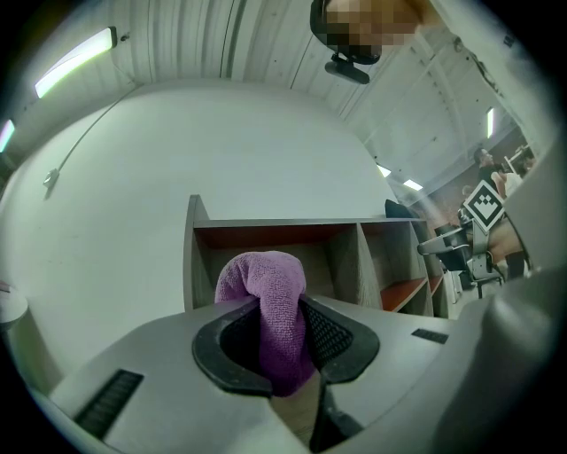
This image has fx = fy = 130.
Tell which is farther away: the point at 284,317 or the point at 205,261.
the point at 205,261

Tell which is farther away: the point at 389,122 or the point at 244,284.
the point at 389,122

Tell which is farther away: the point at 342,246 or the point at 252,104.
the point at 252,104

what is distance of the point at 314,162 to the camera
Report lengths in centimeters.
approx. 53 centimeters

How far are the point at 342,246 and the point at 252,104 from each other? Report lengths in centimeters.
approx. 91 centimeters

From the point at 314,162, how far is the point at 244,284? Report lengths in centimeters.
approx. 56 centimeters

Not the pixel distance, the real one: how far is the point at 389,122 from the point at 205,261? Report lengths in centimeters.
approx. 257 centimeters

